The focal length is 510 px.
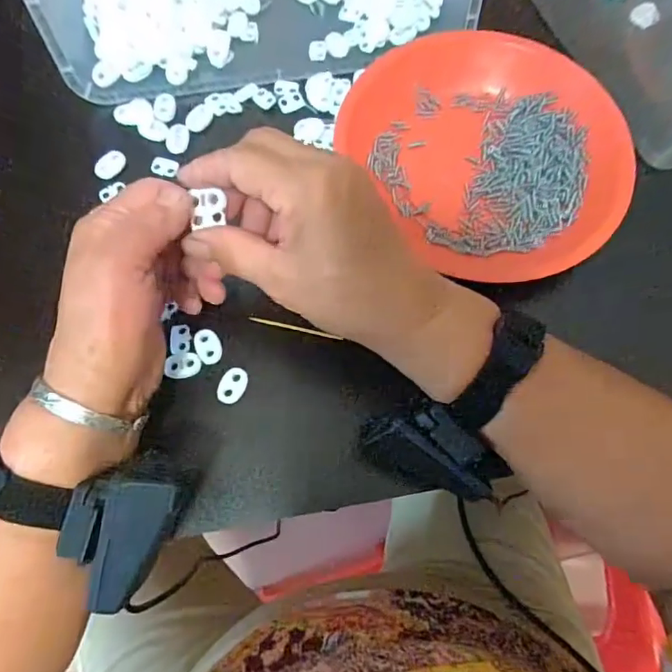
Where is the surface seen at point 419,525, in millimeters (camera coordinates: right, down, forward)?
(86, 194, 523)

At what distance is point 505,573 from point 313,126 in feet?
1.338

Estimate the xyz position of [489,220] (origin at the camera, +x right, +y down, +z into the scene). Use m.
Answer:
(0.104, -0.079, 0.347)

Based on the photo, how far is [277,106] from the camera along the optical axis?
37.8 cm

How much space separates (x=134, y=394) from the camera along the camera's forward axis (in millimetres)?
253

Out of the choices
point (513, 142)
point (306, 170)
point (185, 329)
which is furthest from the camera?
point (513, 142)

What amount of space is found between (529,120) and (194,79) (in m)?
0.246

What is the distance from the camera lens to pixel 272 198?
0.743 ft

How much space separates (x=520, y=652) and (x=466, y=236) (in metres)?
0.279

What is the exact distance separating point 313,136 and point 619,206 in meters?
0.211

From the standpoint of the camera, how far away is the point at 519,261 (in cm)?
32.5

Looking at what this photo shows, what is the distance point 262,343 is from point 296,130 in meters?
0.158

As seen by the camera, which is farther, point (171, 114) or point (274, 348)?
point (171, 114)

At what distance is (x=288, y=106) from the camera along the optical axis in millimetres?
378

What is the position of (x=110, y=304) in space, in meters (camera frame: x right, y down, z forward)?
(-0.100, -0.014, 0.226)

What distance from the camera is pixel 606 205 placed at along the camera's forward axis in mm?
332

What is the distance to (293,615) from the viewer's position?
37.0 centimetres

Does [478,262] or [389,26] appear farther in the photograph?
[389,26]

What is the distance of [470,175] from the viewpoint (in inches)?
14.18

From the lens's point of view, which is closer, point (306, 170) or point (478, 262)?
point (306, 170)

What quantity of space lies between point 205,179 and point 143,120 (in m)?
0.165

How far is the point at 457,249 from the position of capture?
0.338 metres

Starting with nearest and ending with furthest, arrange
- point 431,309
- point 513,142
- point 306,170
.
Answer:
point 306,170 → point 431,309 → point 513,142
